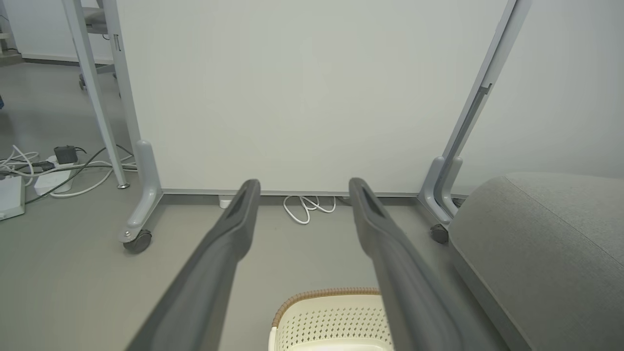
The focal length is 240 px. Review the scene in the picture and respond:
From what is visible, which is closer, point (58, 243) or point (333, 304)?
point (333, 304)

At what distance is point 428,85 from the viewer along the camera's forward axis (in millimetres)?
705

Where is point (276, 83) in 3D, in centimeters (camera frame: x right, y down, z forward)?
(-9.6, -22.9, 63.9)

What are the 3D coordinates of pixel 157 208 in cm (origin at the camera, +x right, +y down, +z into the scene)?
(-51.7, 13.5, 78.5)

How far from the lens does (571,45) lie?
26.97 inches

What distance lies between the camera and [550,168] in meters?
0.948

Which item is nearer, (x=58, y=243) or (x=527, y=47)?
(x=58, y=243)

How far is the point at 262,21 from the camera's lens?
0.562 meters

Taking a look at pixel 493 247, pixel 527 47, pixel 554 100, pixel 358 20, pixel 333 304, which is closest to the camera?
pixel 333 304

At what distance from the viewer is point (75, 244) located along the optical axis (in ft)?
2.040

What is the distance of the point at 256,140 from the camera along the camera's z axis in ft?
2.348

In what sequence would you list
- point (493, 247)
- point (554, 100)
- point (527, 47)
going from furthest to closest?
point (554, 100), point (527, 47), point (493, 247)

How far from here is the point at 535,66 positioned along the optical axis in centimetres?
71.1

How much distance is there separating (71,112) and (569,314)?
2134 millimetres

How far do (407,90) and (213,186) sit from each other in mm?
675

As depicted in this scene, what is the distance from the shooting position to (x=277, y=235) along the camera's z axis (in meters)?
0.753

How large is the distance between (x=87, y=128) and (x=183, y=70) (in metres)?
1.023

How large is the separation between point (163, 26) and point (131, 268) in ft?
1.973

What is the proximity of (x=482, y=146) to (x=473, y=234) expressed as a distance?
0.421 m

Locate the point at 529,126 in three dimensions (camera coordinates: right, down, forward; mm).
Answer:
(777, -149, 828)

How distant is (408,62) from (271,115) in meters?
0.415

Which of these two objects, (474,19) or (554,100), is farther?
(554,100)

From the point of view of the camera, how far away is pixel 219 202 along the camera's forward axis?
32.77 inches
